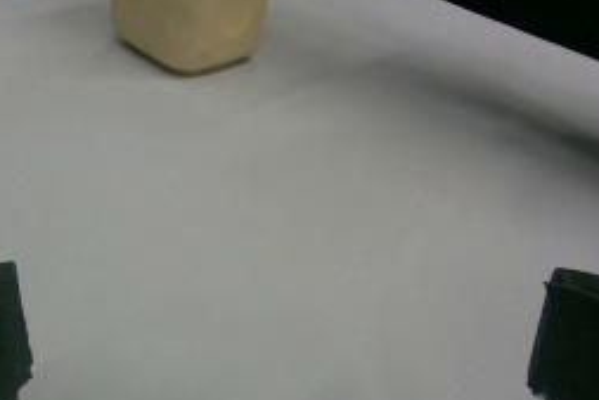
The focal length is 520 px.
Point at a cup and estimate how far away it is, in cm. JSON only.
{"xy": [192, 22], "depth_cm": 30.2}
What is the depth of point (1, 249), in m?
0.203
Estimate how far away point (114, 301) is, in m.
0.194
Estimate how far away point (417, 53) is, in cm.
42.7
